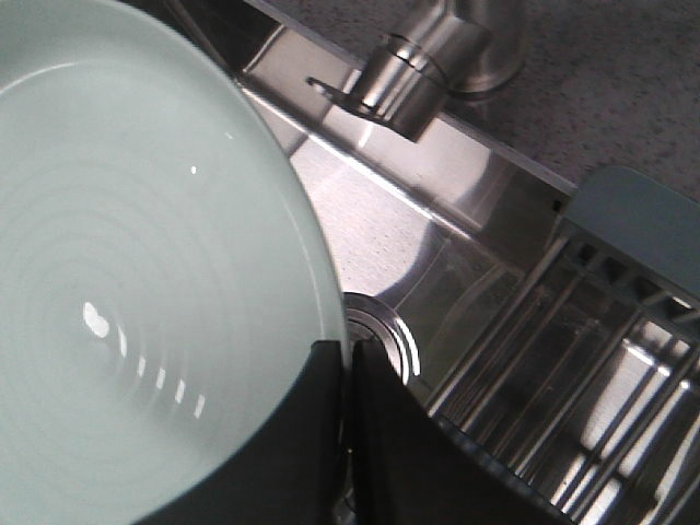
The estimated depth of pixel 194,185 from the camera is 15.8 cm.
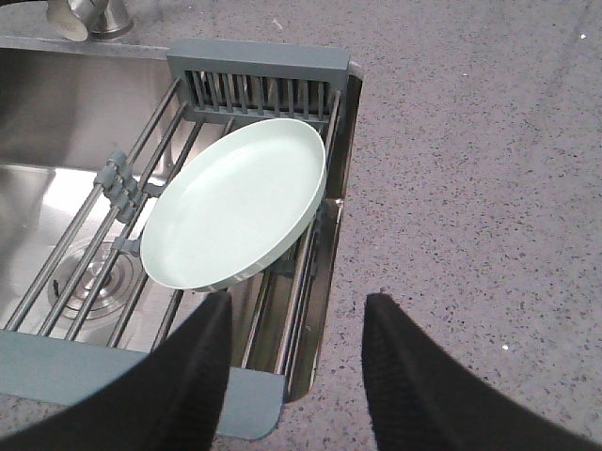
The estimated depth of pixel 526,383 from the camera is 25.7 cm.
